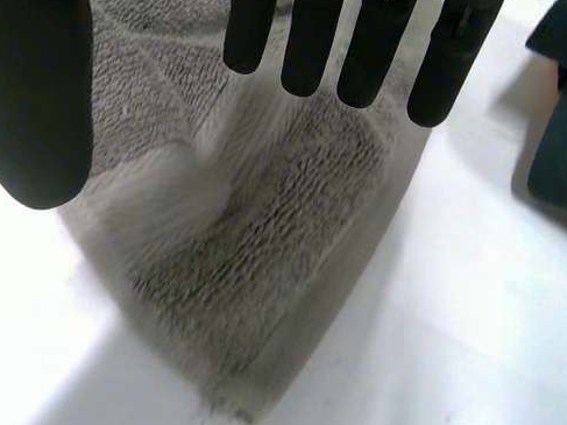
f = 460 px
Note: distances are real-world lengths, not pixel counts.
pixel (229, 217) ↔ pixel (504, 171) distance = 16.4 centimetres.
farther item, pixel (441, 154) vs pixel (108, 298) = Pixel (441, 154).
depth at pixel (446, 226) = 22.5 centimetres.
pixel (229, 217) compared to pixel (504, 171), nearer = Pixel (229, 217).
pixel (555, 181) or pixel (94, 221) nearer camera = Pixel (94, 221).
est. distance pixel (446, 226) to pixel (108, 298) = 15.5 centimetres.
